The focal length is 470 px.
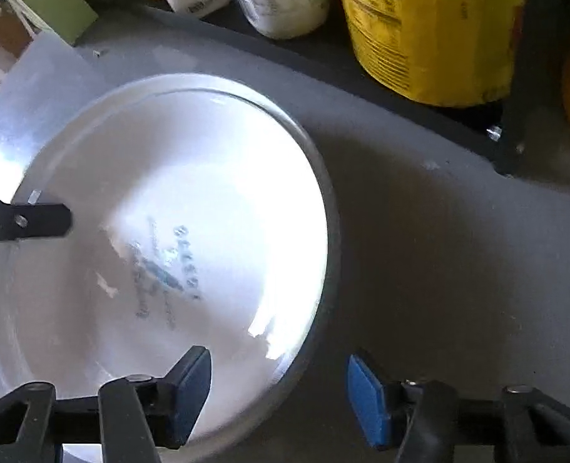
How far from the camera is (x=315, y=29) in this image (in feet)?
0.873

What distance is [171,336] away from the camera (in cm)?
22.9

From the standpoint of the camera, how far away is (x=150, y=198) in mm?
257

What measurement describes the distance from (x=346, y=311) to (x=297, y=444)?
70 millimetres

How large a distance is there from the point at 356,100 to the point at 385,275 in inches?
4.05

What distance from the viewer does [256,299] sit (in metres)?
0.220

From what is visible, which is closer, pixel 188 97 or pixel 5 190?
pixel 188 97

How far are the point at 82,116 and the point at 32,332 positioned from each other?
128 millimetres

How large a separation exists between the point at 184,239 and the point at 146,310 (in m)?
0.043

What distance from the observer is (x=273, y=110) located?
0.217 metres

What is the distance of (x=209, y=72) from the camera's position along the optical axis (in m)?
0.294

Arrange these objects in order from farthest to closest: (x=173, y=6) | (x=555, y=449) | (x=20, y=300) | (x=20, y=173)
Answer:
1. (x=20, y=173)
2. (x=173, y=6)
3. (x=20, y=300)
4. (x=555, y=449)

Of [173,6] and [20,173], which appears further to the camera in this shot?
[20,173]

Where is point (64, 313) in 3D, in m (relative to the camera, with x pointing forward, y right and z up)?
(0.240, -0.125, -0.045)

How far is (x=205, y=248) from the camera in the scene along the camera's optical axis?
9.38 inches

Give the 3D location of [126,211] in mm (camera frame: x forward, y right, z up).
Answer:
(259, -92, 12)

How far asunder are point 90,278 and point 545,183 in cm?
25.5

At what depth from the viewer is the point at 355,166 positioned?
24.6 cm

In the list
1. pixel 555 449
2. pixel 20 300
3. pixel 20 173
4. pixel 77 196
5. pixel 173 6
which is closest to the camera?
pixel 555 449

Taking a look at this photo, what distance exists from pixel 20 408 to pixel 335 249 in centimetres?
12.1

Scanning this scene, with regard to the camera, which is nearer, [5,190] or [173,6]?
[173,6]

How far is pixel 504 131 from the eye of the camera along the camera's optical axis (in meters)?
0.188

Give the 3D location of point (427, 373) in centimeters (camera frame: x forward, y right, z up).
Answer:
(20.4, 6.7, -6.6)
